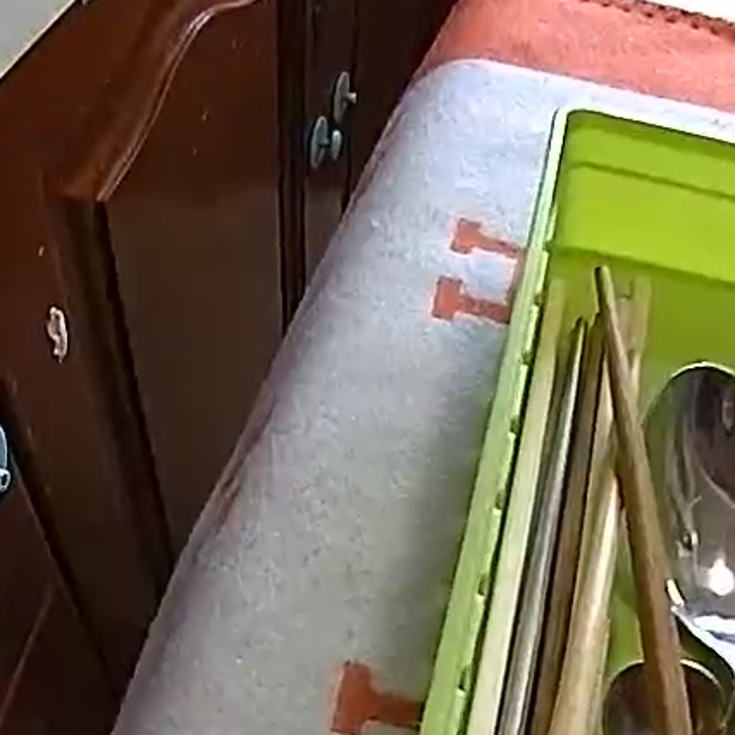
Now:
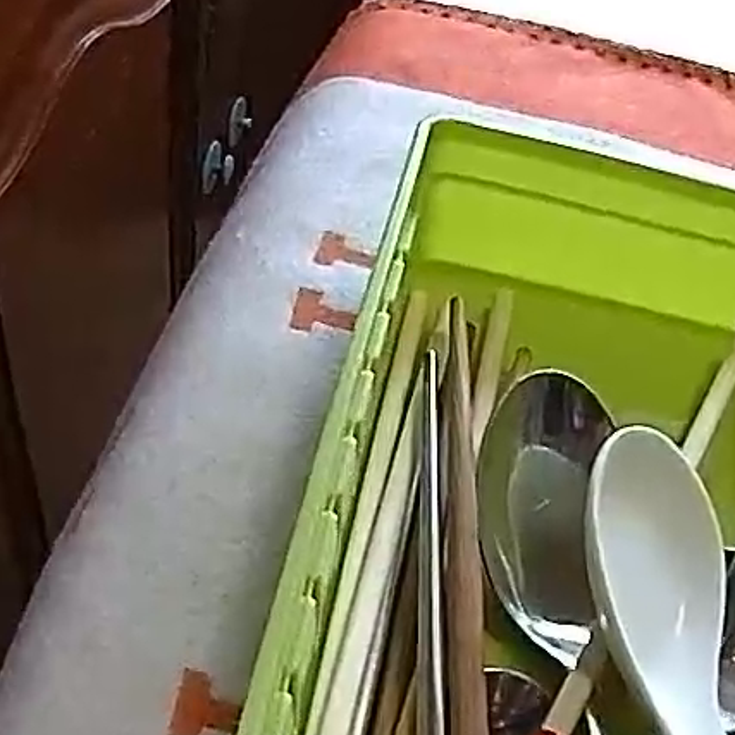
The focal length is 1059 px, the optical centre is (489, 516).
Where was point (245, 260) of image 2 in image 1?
[379, 248]
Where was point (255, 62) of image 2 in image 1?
[360, 38]
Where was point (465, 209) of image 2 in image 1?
[602, 197]
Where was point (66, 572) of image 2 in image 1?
[220, 566]
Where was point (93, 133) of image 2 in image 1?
[206, 115]
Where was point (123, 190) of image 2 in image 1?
[234, 170]
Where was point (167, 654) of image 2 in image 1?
[327, 648]
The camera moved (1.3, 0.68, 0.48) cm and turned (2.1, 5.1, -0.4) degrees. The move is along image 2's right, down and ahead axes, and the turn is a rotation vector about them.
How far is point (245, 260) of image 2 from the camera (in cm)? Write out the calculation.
Same point in image 1: (379, 248)
Lens distortion: too large to triangulate
Estimated depth ≈ 29.3 cm
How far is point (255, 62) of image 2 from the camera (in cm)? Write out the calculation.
Same point in image 1: (360, 38)
Lens distortion: too large to triangulate
Estimated depth ≈ 69.2 cm
